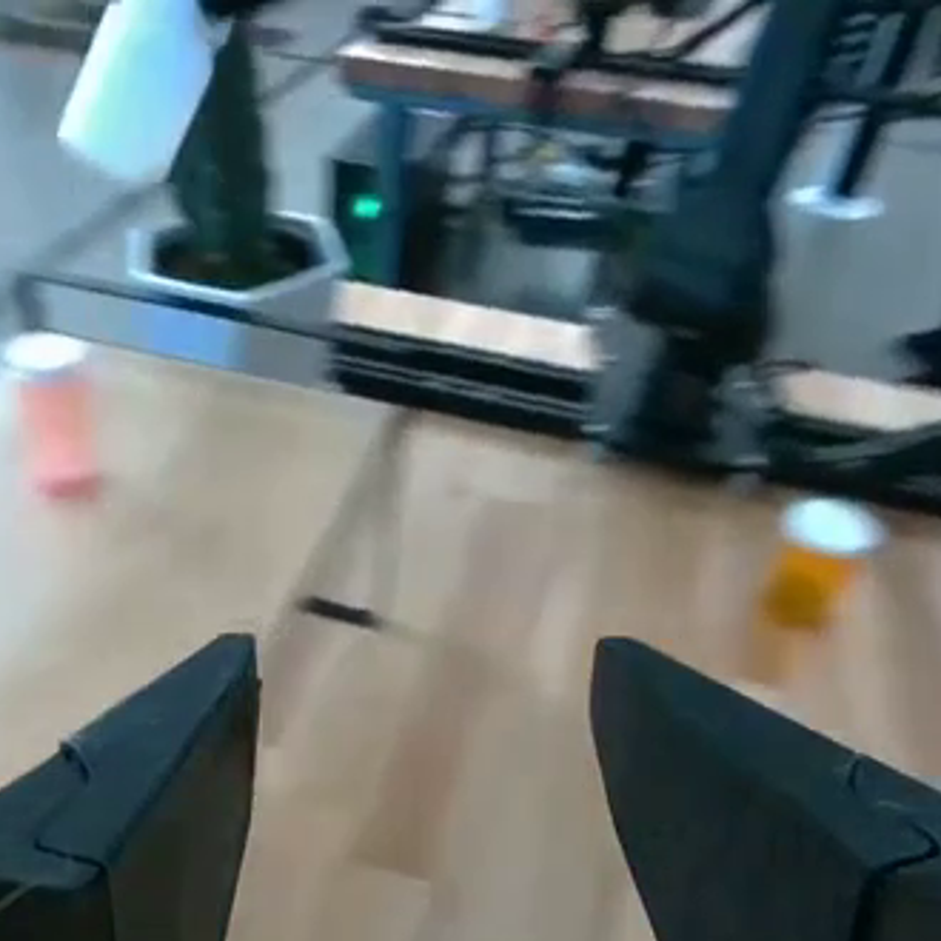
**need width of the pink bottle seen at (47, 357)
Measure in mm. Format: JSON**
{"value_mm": 28}

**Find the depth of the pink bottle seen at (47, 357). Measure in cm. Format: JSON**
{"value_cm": 35.4}

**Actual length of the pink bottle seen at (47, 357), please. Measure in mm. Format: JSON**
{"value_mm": 69}

